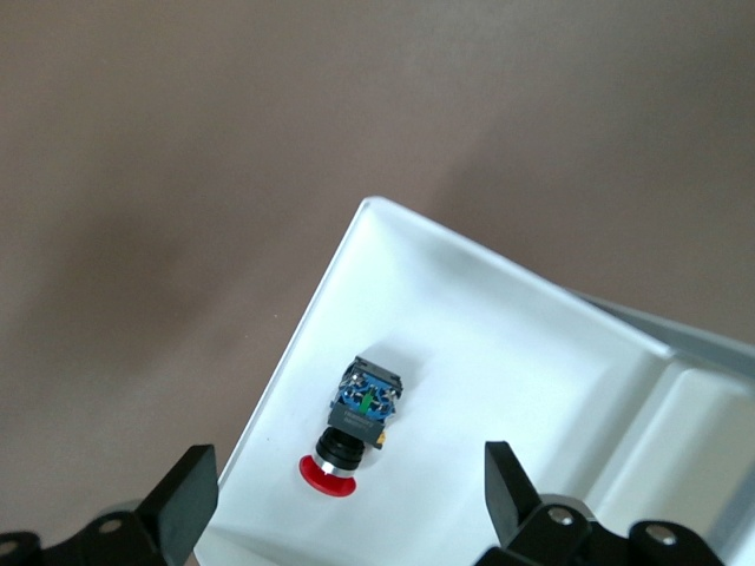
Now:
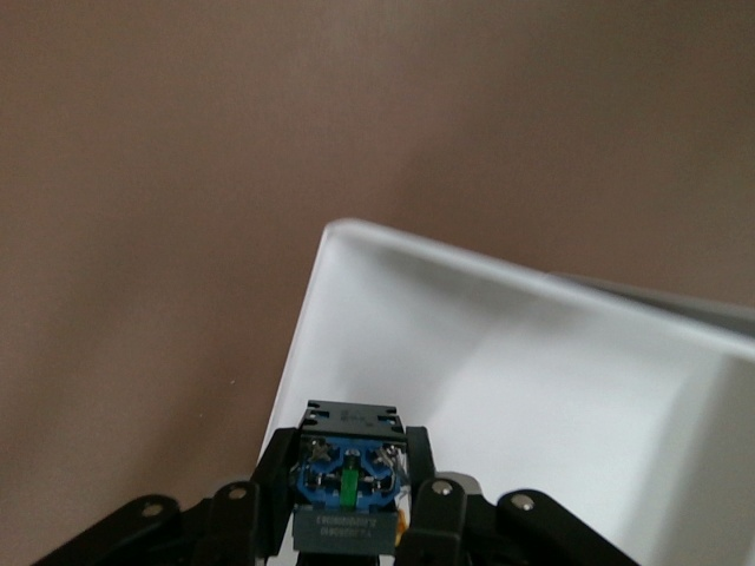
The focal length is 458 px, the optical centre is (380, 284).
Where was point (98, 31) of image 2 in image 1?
[237, 37]
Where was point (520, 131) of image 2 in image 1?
[542, 163]
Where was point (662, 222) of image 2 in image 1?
[652, 261]
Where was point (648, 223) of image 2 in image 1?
[639, 259]
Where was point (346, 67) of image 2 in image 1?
[411, 91]
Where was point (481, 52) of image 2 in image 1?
[521, 96]
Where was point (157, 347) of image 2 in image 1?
[227, 275]
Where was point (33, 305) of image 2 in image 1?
[148, 226]
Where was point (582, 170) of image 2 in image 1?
[588, 204]
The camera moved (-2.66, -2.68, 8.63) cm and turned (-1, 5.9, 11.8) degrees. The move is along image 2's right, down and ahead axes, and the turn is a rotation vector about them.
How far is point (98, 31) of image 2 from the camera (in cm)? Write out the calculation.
Match in image 1: (237, 37)
Lens distortion: small
With the camera's turn undone = (237, 37) rotated by (1, -5.9, -11.8) degrees = (130, 57)
Shift in x = 130 - 98 = 32 px
Pixels from centre = 130 - 380 = -250 px
Depth = (focal length · move right - pixels from centre · move ahead) / shift = (458 · (-2.66) - (-250) · 8.63) / 32 = (-1218.28 - (-2157.5)) / 32 = 939.22 / 32 = 29.4 cm
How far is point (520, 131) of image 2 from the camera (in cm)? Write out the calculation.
Match in image 1: (542, 163)
Lens distortion: small
With the camera's turn undone = (542, 163) rotated by (1, -5.9, -11.8) degrees = (464, 133)
Shift in x = 464 - 520 = -56 px
Pixels from centre = 464 - 380 = 84 px
Depth = (focal length · move right - pixels from centre · move ahead) / shift = (458 · (-2.66) - 84 · 8.63) / (-56) = (-1218.28 - 724.92) / (-56) = -1943.2 / (-56) = 34.7 cm
